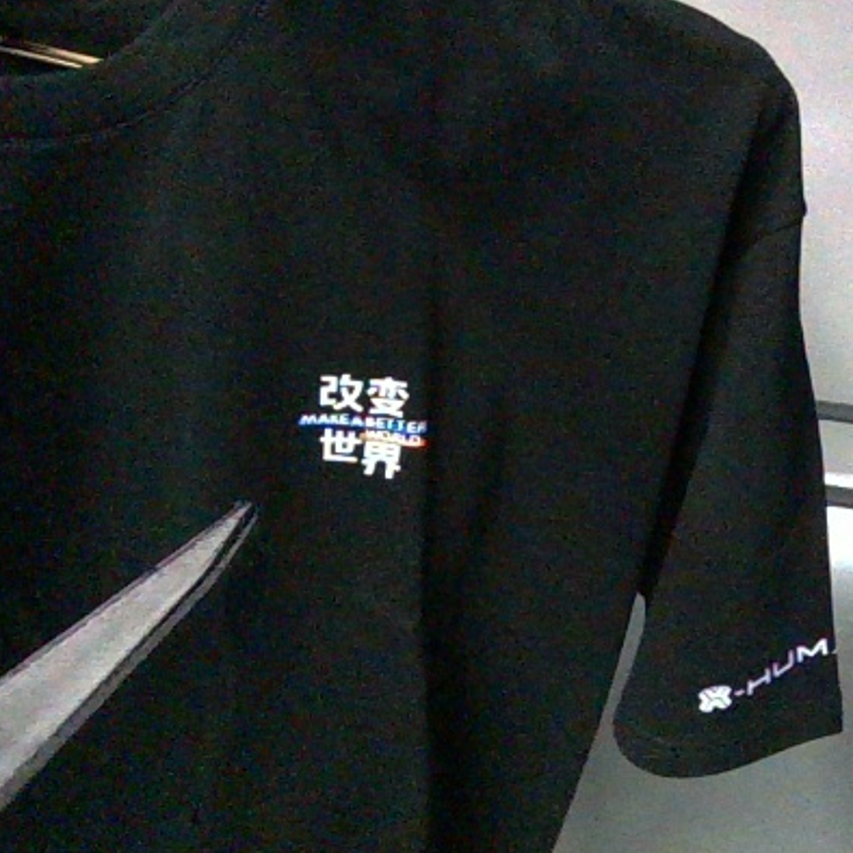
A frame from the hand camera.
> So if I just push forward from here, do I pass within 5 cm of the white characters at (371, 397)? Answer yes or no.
no
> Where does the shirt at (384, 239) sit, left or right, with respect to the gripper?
left
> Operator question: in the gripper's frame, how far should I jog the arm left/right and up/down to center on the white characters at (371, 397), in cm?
left by 6.6 cm, down by 8.8 cm
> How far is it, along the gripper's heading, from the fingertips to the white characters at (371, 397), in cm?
around 17.7 cm
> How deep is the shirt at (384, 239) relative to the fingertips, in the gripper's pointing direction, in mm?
around 182 mm
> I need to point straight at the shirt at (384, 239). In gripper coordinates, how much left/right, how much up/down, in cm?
left by 5.7 cm, down by 3.2 cm
